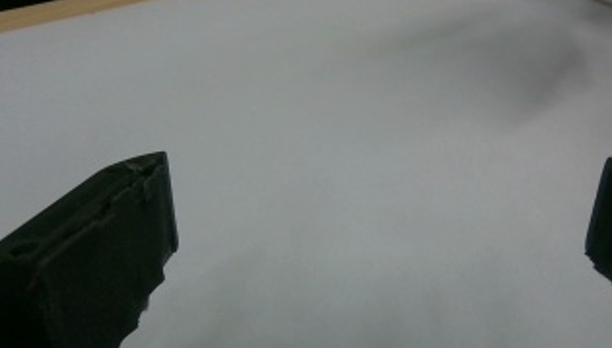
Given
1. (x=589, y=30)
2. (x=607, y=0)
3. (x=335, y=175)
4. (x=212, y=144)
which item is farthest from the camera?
(x=607, y=0)

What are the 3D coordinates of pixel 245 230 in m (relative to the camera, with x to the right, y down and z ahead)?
(-0.027, 0.025, 0.196)

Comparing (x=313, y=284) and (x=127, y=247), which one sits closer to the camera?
(x=127, y=247)

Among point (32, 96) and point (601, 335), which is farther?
point (32, 96)

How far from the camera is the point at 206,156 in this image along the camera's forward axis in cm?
23.2

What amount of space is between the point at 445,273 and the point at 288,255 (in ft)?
0.22

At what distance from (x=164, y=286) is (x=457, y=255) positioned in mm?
124

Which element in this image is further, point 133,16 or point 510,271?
point 133,16

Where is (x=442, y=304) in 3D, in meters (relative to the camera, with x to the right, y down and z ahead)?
(0.054, 0.052, 0.166)

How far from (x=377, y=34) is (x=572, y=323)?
0.791ft

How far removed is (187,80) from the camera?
0.28m

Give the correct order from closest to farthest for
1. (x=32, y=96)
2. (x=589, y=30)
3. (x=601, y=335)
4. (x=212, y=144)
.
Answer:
(x=601, y=335), (x=212, y=144), (x=32, y=96), (x=589, y=30)

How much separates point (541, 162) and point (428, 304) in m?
0.11

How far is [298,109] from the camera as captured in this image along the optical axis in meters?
0.26

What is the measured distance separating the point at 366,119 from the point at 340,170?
45 millimetres

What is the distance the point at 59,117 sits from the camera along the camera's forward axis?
261mm

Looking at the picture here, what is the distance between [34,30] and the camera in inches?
13.35

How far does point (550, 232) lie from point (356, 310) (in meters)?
0.10

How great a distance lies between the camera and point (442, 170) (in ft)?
0.71

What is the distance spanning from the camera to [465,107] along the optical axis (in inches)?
10.01

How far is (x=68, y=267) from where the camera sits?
6.4 centimetres

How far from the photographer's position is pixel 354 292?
0.17m

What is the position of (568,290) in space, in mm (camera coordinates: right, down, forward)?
(108, 48, 167)
